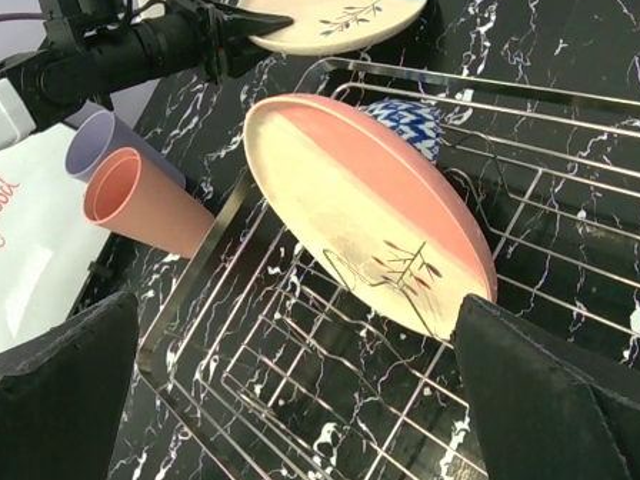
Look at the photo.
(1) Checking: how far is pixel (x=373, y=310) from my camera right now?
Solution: 47.8 centimeters
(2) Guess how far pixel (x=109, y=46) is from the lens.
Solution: 50.3 centimeters
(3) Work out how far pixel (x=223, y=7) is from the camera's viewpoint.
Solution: 56.7 centimeters
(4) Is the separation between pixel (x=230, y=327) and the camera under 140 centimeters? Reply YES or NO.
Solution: YES
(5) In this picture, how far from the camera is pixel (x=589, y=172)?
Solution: 42.5 centimeters
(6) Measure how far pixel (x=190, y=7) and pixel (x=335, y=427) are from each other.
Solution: 41.3 centimeters
